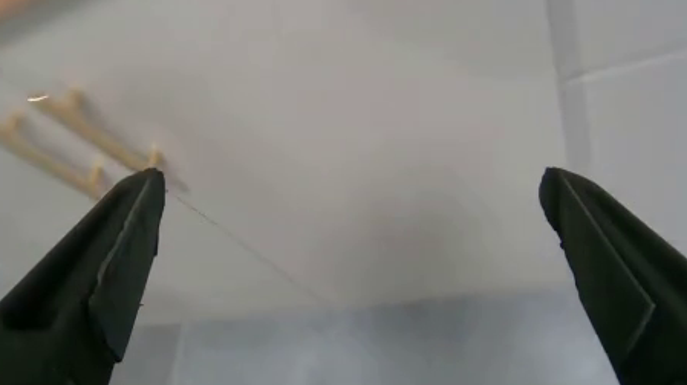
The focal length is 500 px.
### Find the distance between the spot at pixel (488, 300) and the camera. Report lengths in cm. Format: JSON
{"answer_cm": 84.2}

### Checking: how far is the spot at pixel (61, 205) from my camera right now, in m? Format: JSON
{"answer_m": 0.547}

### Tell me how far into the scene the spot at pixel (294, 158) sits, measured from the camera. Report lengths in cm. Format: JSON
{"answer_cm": 44.3}

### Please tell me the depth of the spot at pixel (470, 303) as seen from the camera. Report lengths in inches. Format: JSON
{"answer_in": 33.5}

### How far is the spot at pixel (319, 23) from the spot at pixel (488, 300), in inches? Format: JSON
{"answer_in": 25.7}

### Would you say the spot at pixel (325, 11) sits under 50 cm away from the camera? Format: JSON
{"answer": true}

